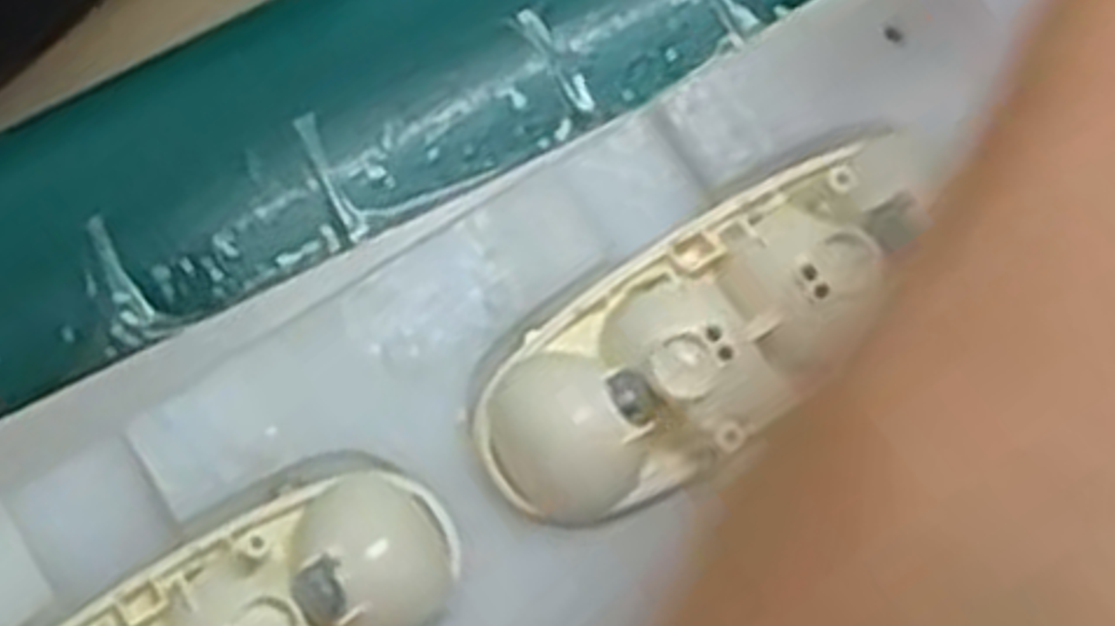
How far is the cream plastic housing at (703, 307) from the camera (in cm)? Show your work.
Edge pixels: (481, 462), (936, 177)
Physical span: about 6.0 cm
Span in pixels = sqrt((936 - 481)^2 + (462 - 177)^2) = 537 px
Focal length: about 1790 px
Distance = focal length * physical span / span in pixels = 1790 * 6.0 / 537 = 20.0 cm
